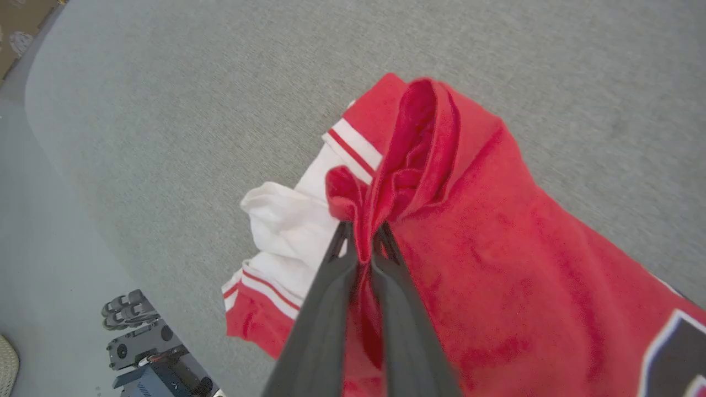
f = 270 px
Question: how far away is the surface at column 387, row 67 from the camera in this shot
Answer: about 17.6 centimetres

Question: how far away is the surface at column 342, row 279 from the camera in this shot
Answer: about 7.5 centimetres

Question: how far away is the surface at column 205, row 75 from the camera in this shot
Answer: about 21.7 centimetres

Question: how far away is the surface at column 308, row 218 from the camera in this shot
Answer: about 14.3 centimetres

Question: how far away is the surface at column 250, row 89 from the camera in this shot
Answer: about 20.2 centimetres

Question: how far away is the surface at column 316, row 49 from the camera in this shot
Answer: about 19.2 centimetres

